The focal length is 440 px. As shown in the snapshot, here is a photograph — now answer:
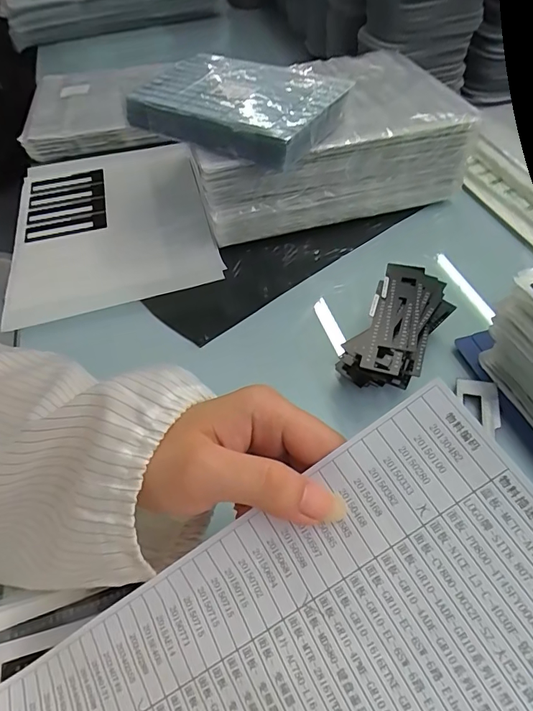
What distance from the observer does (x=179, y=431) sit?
0.194 meters

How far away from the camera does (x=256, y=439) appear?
0.196 meters

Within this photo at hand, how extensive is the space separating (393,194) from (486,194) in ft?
0.328

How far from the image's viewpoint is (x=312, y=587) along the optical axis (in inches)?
7.07

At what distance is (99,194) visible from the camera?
20.37 inches

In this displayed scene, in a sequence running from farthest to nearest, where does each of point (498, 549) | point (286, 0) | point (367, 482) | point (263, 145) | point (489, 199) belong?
point (286, 0) > point (489, 199) > point (263, 145) > point (367, 482) > point (498, 549)

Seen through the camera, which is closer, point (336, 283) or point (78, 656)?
point (78, 656)

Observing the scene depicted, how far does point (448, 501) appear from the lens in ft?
0.559

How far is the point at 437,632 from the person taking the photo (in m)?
0.160

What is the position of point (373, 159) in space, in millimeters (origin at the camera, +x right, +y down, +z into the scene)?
(100, -183, 413)

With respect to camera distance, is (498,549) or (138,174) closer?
(498,549)

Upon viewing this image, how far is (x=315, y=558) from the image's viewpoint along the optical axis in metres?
0.183

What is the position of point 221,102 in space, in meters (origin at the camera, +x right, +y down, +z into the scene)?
(-0.040, -0.226, 0.395)

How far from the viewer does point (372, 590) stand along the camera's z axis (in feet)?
0.563

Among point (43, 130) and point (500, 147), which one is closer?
point (500, 147)

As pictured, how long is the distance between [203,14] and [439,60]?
56.9 cm

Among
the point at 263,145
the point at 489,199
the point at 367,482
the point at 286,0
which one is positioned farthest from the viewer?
the point at 286,0

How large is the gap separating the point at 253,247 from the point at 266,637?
0.355 meters

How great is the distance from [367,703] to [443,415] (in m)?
0.109

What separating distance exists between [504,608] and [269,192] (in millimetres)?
363

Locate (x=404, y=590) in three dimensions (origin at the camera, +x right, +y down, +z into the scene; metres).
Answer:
(0.052, 0.089, 0.168)

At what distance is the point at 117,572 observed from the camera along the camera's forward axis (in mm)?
196

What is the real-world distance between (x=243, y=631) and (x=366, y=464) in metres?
0.086
